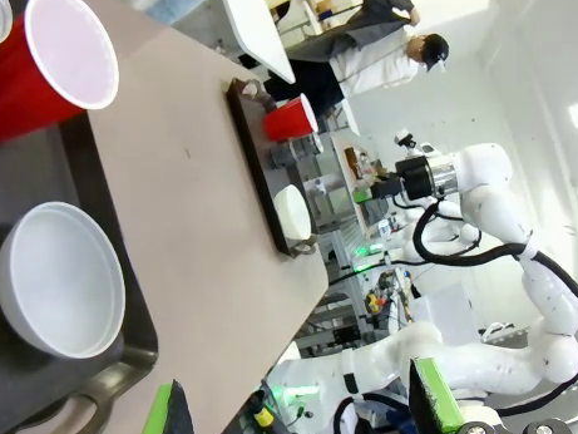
true distance the surface at x=558, y=297 to the surface at x=470, y=122 (millimeters): 4079
the surface at x=128, y=163 vs the surface at x=558, y=297 closest: surface at x=128, y=163
distance the surface at x=512, y=98 to the surface at x=317, y=404 (millimeters): 4008
real distance the surface at x=136, y=13 to the surface at x=43, y=340 (millimeters): 536
distance from camera to the surface at x=317, y=404 (millimeters): 1013
sensor-to-surface at x=136, y=13 distance (millimeters): 612
the surface at x=512, y=98 distance from viewpoint (millimeters): 4009
viewer distance to the surface at x=470, y=122 (millimeters): 4474
